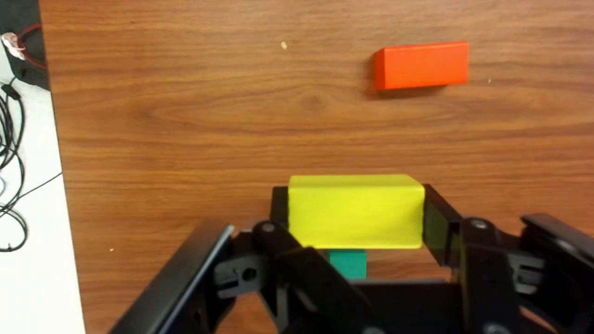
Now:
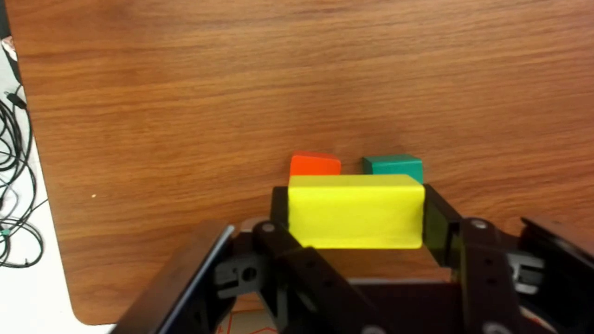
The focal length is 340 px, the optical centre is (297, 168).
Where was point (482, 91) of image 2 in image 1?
hidden
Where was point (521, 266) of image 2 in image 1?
on the gripper
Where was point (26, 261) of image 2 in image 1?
[9, 246]
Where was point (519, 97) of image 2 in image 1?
hidden
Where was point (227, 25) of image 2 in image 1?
[229, 133]
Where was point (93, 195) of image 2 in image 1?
[110, 249]
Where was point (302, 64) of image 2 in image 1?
[284, 167]
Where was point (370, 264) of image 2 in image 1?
hidden
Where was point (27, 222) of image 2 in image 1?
[12, 209]
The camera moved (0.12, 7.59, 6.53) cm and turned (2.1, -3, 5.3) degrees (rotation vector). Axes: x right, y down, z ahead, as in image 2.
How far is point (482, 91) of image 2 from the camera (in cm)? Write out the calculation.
Same point in image 1: hidden, so can't triangulate
Depth by eye ≈ 21.6 cm
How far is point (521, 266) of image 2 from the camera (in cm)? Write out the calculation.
Same point in image 1: it moves with the camera, so can't triangulate
Depth by eye ≈ 11.4 cm
